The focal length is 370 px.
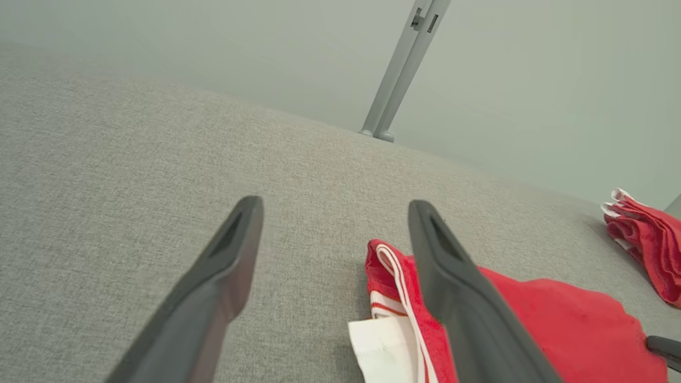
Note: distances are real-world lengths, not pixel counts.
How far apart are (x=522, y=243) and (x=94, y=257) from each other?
353 millimetres

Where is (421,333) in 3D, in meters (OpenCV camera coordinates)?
(0.044, 0.077, 0.201)

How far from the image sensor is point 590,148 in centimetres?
90.9

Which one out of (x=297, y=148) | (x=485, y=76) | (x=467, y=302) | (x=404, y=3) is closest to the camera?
(x=467, y=302)

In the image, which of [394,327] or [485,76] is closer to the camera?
[394,327]

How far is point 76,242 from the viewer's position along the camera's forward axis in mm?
196

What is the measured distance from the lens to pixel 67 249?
19.1 centimetres

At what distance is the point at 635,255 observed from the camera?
16.92 inches

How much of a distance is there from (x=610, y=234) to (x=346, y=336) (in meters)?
0.408

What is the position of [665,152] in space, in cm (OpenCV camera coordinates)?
(83.6, -10.0, 94.9)

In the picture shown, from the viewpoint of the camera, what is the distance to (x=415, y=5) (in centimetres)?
65.8

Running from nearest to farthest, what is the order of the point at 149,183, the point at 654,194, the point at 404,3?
the point at 149,183 < the point at 404,3 < the point at 654,194

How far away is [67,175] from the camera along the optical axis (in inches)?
9.02

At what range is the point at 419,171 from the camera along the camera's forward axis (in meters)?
0.416

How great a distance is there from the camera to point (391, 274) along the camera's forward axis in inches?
8.96

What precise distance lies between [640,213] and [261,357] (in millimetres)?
451

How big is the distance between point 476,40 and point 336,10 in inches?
11.15

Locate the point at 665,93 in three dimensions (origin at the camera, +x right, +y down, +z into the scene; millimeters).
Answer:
(749, -226, 847)

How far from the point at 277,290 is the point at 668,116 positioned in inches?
42.83

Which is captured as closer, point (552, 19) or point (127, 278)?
point (127, 278)

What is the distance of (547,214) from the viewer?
1.470ft

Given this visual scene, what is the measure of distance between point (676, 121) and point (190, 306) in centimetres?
119.9

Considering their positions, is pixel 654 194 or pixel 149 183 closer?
pixel 149 183
